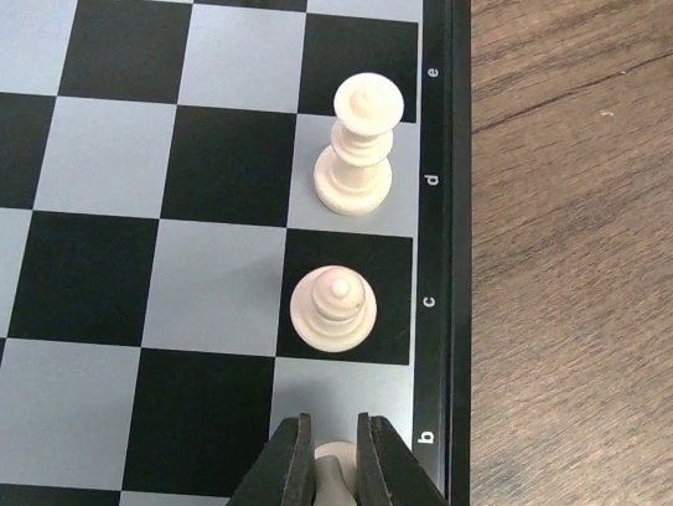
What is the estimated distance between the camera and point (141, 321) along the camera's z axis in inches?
4.46

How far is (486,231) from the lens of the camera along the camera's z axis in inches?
5.53

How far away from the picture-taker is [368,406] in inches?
4.38

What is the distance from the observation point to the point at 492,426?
127 millimetres

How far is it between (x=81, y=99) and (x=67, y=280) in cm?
4.8

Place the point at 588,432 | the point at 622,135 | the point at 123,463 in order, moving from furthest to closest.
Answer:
the point at 622,135 > the point at 588,432 > the point at 123,463

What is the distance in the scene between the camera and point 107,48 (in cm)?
13.1

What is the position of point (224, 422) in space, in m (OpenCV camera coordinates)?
(-0.025, 0.038, 0.109)

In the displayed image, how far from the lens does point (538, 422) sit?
0.419ft

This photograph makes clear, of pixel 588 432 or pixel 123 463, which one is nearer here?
pixel 123 463

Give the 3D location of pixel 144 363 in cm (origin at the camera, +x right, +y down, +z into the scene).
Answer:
(-4.4, 2.6, 11.1)

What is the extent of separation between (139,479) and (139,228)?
0.190 feet

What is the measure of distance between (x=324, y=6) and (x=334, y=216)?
6.2 cm

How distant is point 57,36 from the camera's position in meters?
0.131

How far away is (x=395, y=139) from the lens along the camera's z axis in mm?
128

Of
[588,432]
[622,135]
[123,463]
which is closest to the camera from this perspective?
[123,463]

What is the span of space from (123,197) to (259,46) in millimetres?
55

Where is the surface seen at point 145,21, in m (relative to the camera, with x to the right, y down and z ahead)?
(-0.052, -0.063, 0.134)

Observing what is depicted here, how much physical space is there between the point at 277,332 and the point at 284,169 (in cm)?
4.1

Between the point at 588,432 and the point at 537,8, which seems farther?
the point at 537,8

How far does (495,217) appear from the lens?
14.2cm

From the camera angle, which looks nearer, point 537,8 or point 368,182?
point 368,182

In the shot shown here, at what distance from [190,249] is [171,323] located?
0.018m
